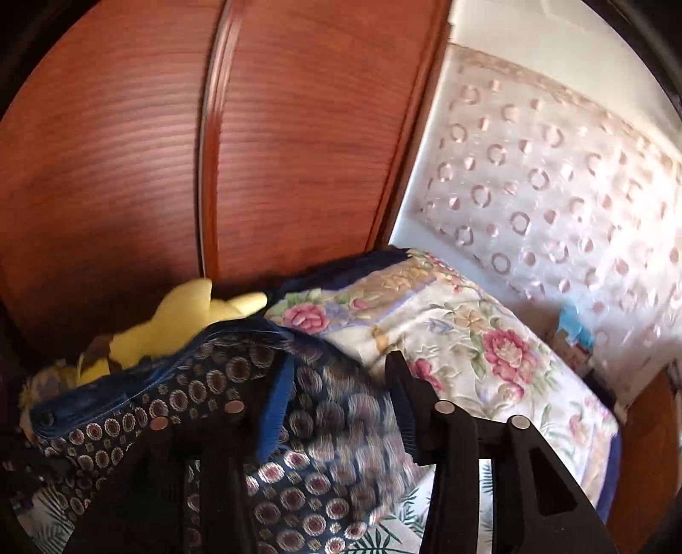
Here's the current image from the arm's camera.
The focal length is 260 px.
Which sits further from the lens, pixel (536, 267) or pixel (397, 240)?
pixel (397, 240)

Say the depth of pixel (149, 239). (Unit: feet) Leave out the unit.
1.8

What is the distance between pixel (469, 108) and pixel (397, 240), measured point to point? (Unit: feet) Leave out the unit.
4.1

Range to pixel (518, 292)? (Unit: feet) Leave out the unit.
5.0

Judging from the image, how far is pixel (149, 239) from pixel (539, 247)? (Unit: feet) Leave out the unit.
6.2

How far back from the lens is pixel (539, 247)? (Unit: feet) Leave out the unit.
4.4

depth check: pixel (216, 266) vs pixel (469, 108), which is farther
pixel (469, 108)

